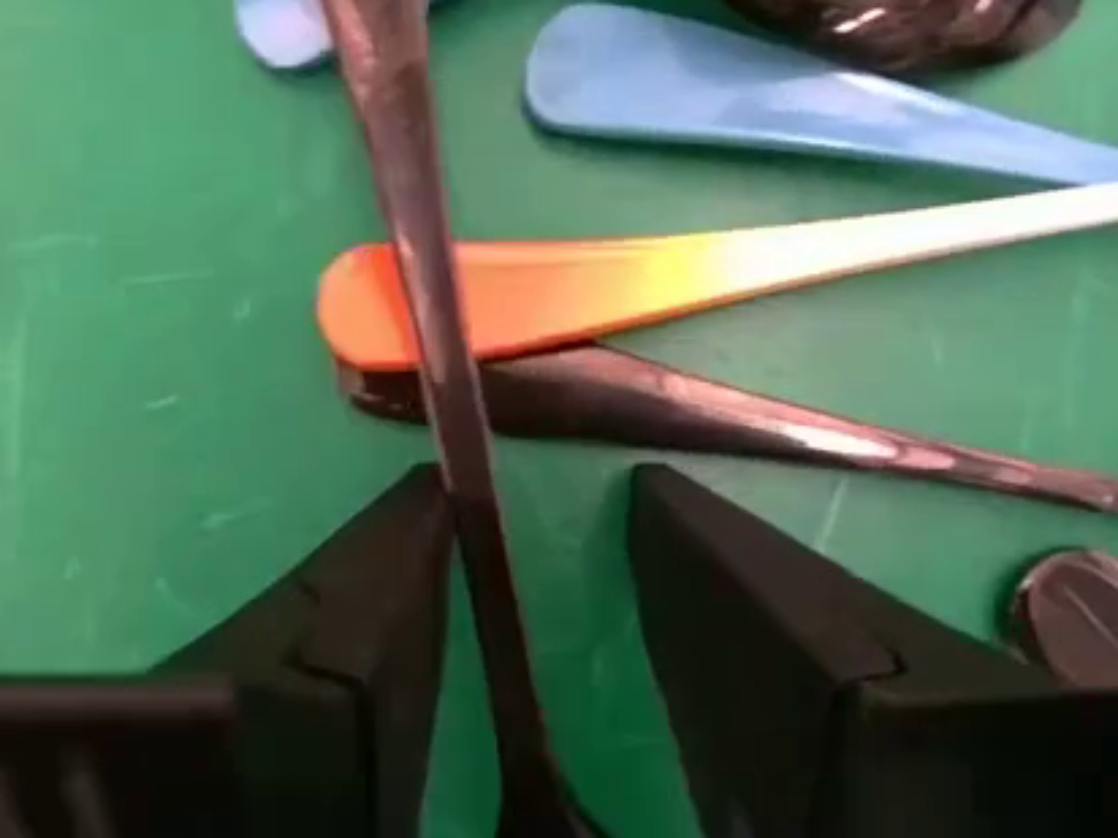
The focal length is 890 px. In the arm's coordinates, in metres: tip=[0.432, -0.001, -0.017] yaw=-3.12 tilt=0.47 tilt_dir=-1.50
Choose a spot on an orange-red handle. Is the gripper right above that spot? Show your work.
Orange-red handle: pixel (671, 283)
Spot straight below the gripper: (545, 505)
Error right in the image ~ 0.012 m
Error up in the image ~ 0.024 m
Image right, in the arm's axes = (cos(yaw), sin(yaw)) = (cos(-3.12), sin(-3.12)) = (-1.000, -0.022)
Image up, in the arm's axes = (-sin(yaw), cos(yaw)) = (0.022, -1.000)
Move = error right * image right + error up * image up = 0.012 * (-1.000, -0.022) + 0.024 * (0.022, -1.000) = (-0.011, -0.024) m
Target = tip + move = (0.432, -0.001) + (-0.011, -0.024) = (0.421, -0.025) m
Distance to move = sqrt((-0.011)**2 + (-0.024)**2) = 0.026 m
Lined up (within 0.02 m)? 0.026 >= 0.02, so no
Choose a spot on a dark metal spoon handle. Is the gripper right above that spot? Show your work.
Dark metal spoon handle: pixel (408, 269)
Spot straight below the gripper: (545, 505)
Error right in the image ~ -0.015 m
Error up in the image ~ 0.025 m
Image right, in the arm's axes = (cos(yaw), sin(yaw)) = (cos(-3.12), sin(-3.12)) = (-1.000, -0.022)
Image up, in the arm's axes = (-sin(yaw), cos(yaw)) = (0.022, -1.000)
Move = error right * image right + error up * image up = -0.015 * (-1.000, -0.022) + 0.025 * (0.022, -1.000) = (0.016, -0.025) m
Target = tip + move = (0.432, -0.001) + (0.016, -0.025) = (0.448, -0.026) m
Distance to move = sqrt(0.016**2 + (-0.025)**2) = 0.030 m
Lined up (within 0.02 m)? 0.030 >= 0.02, so no
